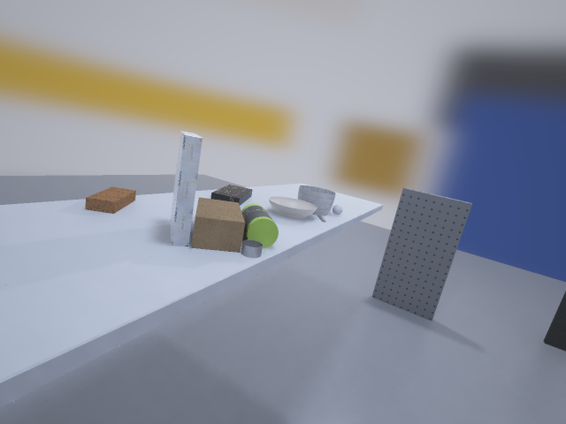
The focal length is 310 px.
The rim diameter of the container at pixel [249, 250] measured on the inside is 0.040 m.
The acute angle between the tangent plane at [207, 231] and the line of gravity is 0°.
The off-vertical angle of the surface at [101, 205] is 1°.
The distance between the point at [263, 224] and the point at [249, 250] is 0.075 m.
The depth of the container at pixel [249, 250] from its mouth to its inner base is 0.017 m.
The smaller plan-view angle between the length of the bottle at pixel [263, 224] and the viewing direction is 17°.
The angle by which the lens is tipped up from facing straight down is 77°.
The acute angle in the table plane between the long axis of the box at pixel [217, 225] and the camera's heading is 15°.
